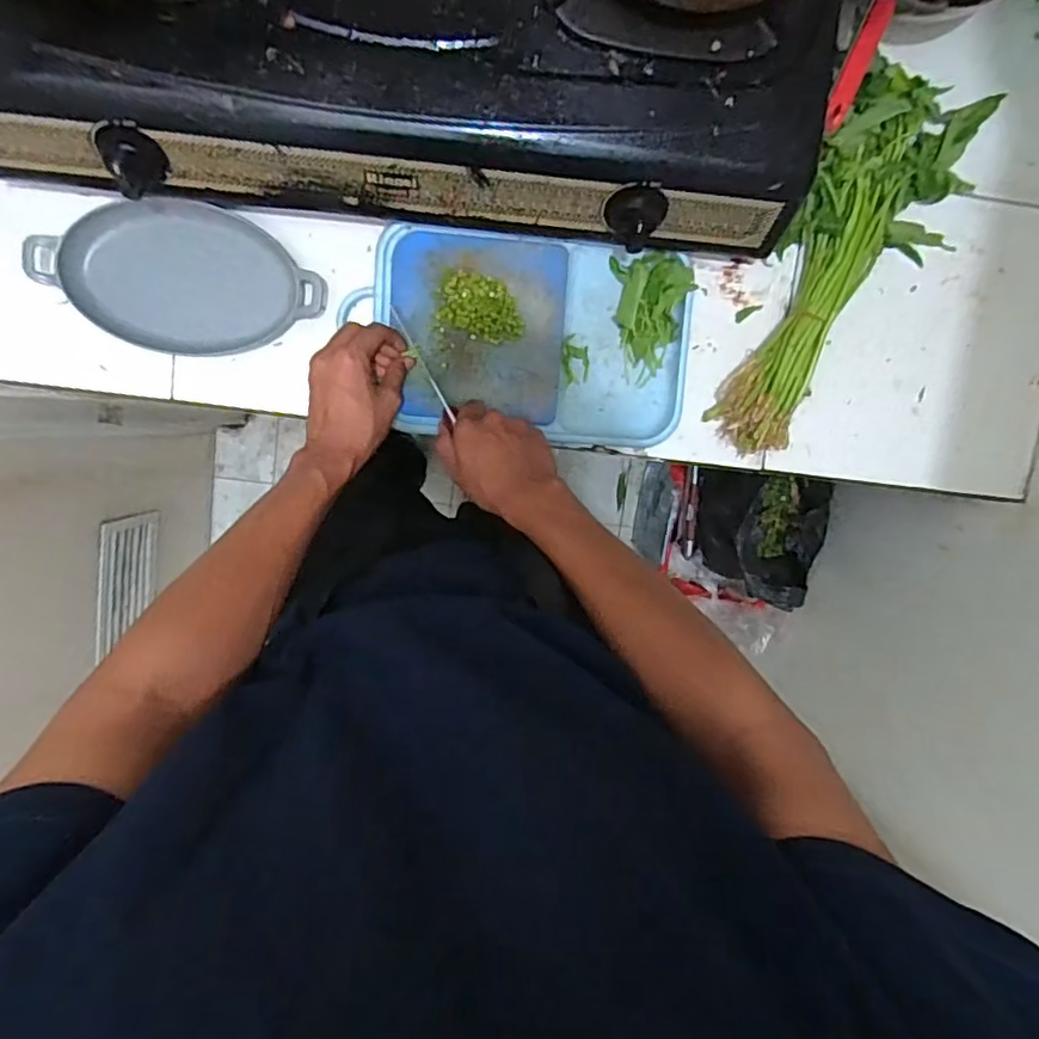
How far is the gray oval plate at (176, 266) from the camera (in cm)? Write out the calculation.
Edges: (22, 245), (325, 307)
Actual size: about 28.7 cm
Size in the image = sqrt((325 - 22)^2 + (307 - 245)^2) = 309 px
Focal length: about 660 px
Depth = focal length * actual size / size in the image = 660 * 28.7 / 309 = 61.3 cm
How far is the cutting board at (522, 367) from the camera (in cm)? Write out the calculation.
Edges: (338, 323), (687, 354)
Actual size: about 34.1 cm
Size in the image = sqrt((687 - 338)^2 + (354 - 323)^2) = 350 px
Depth = focal length * actual size / size in the image = 660 * 34.1 / 350 = 64.3 cm
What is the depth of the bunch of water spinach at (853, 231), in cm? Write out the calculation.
Edges: (919, 75), (753, 454)
Actual size: about 40.0 cm
Size in the image = sqrt((919 - 753)^2 + (454 - 75)^2) = 414 px
Depth = focal length * actual size / size in the image = 660 * 40.0 / 414 = 63.8 cm
